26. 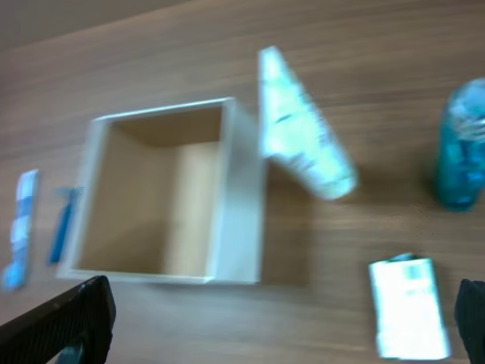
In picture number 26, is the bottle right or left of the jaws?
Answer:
Right.
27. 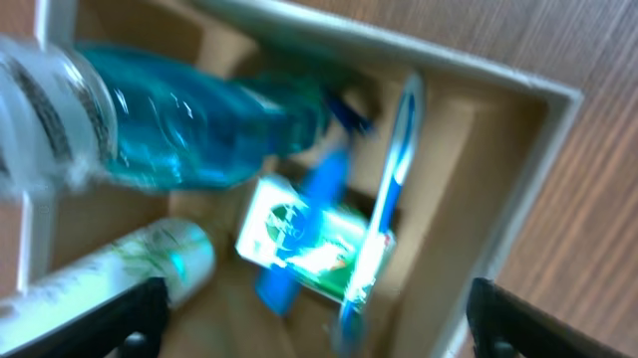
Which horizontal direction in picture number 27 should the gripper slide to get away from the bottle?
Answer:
Right.
